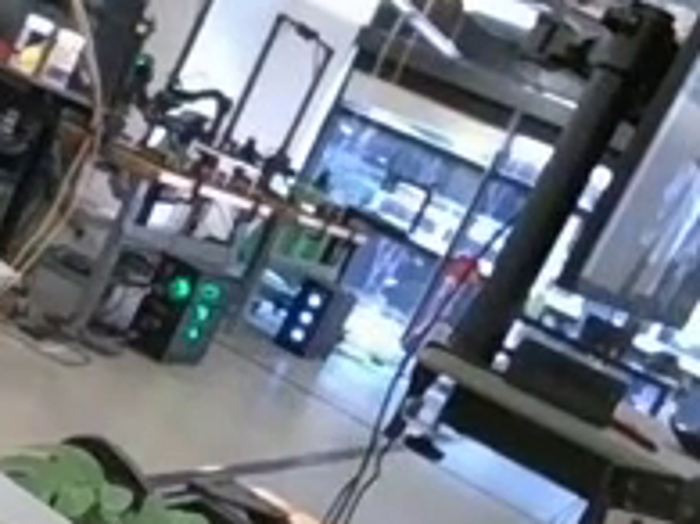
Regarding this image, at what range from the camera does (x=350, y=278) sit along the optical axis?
15.241 feet

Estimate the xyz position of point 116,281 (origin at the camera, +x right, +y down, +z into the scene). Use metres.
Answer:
(-1.018, 0.081, 5.004)

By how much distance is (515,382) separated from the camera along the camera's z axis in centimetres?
127.0

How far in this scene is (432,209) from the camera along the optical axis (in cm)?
459.7

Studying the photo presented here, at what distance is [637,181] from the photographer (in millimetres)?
1178

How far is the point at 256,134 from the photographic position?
4879 mm

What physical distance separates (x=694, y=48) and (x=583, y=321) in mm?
315

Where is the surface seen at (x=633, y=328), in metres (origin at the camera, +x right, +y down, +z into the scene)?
(0.320, 0.082, 1.457)

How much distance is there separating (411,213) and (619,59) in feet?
11.111

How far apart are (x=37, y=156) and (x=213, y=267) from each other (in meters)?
0.877

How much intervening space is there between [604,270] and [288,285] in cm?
374.4

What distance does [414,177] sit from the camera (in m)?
4.638

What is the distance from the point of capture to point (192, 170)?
477.6 centimetres

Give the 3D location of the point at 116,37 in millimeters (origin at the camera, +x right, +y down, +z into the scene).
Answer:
(-942, -900, 4679)

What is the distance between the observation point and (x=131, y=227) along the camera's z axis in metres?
4.881

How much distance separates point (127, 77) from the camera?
4707mm
